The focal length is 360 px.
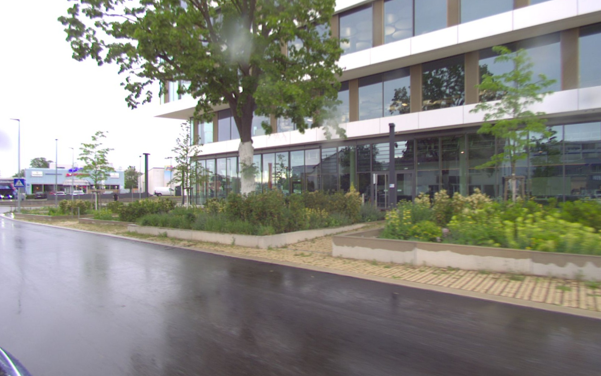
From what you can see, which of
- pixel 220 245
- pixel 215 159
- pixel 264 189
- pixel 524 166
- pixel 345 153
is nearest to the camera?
pixel 220 245

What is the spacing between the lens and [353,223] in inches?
547

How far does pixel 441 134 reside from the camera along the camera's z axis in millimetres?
22982

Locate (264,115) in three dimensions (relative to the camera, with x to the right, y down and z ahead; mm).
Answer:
(-1021, -2000, 10343)

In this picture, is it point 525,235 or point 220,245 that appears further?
point 220,245

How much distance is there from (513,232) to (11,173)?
37662mm

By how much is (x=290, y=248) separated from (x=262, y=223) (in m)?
1.36

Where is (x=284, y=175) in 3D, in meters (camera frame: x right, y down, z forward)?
(-2.03, -1.51, 45.79)

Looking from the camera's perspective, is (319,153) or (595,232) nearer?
(595,232)

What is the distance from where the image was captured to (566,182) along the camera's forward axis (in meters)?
19.2

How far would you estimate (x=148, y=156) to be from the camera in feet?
94.1

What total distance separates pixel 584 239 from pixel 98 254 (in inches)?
434

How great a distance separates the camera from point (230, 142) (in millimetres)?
34486

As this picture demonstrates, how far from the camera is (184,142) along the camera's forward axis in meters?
22.9

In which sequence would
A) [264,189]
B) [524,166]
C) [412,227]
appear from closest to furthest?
[412,227], [264,189], [524,166]

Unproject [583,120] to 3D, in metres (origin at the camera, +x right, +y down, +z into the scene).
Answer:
(14.65, -3.39, 18.67)

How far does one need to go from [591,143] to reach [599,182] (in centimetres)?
199

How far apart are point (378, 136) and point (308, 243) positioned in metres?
16.1

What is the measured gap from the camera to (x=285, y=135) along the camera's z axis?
30.1 meters

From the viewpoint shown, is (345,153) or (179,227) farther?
(345,153)

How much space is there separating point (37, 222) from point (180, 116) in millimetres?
17278

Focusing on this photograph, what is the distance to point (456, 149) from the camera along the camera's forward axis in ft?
109

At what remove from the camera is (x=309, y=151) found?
29.6 metres
